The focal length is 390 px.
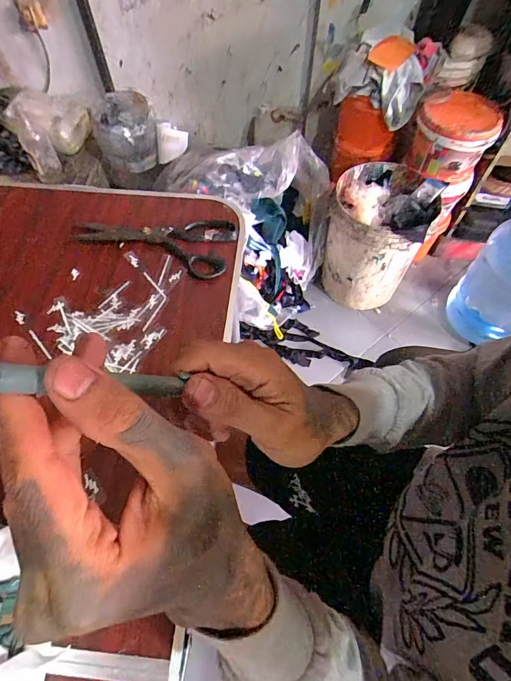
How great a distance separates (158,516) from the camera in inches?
5.76

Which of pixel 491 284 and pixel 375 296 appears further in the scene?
pixel 375 296

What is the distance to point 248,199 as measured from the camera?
1.08 meters

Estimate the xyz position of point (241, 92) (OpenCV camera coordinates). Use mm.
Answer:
(-48, -868, 1354)

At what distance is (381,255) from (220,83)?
0.84 meters

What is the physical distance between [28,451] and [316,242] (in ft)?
3.90

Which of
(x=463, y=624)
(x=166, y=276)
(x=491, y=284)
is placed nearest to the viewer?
(x=463, y=624)

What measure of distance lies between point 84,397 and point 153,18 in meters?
1.38

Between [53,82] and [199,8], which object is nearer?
[199,8]

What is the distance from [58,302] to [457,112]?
1074 mm

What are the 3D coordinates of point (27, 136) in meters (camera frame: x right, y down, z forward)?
(-0.740, -0.661, 1.257)

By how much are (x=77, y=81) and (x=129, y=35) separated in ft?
0.82

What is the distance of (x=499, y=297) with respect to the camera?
102.0cm

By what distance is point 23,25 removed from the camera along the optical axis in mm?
1196

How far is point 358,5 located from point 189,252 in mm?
1191

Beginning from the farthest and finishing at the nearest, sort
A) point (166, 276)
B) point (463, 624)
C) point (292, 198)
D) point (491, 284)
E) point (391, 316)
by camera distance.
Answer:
point (391, 316) > point (292, 198) > point (491, 284) > point (166, 276) > point (463, 624)

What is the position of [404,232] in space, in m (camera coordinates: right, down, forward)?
(0.389, -0.281, 1.011)

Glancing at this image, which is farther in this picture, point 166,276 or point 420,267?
point 420,267

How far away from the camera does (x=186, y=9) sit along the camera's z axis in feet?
3.49

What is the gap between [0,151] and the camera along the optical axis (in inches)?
49.96

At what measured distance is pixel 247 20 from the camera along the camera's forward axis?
1097 millimetres

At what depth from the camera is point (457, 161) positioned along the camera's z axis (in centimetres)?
104.1

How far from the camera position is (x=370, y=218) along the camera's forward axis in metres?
1.05
